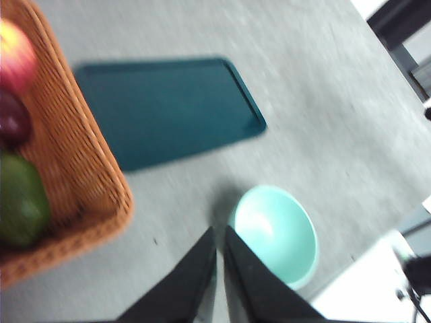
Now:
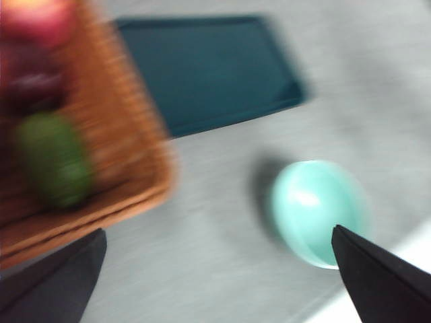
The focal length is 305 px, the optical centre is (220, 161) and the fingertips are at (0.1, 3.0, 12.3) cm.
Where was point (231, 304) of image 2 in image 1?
out of view
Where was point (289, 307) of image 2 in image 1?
out of view
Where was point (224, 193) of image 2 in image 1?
[185, 222]
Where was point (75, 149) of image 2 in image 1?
[37, 187]
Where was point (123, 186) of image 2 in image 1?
[80, 221]
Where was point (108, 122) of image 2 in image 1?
[68, 160]
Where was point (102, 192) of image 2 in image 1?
[57, 228]
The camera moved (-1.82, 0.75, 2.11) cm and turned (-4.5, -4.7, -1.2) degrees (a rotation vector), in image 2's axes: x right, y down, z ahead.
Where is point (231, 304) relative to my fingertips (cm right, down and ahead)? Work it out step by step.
Same point in image 1: out of view, so can't triangulate
Depth by eye ≈ 31.8 cm
Right of the camera = (x - centre x) * depth / focal length = (231 - 220) * 31.8 / 305 = 1.1 cm
Down from the camera = (y - centre y) * depth / focal length = (304 - 161) * 31.8 / 305 = 14.9 cm
From the fingertips = (right, down, depth) - fingertips = (1.1, 14.9, 31.8) - (0.1, 3.0, 12.3) = (1.0, 11.9, 19.5) cm
Between the fingers? no
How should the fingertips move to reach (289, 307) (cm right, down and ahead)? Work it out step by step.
Same point in image 1: out of view, so can't triangulate
Depth by eye ≈ 34.4 cm
Right of the camera = (x - centre x) * depth / focal length = (289 - 220) * 34.4 / 305 = 7.8 cm
Down from the camera = (y - centre y) * depth / focal length = (307 - 161) * 34.4 / 305 = 16.5 cm
From the fingertips = (right, down, depth) - fingertips = (7.8, 16.5, 34.4) - (0.1, 3.0, 12.3) = (7.7, 13.5, 22.1) cm
Between the fingers? no
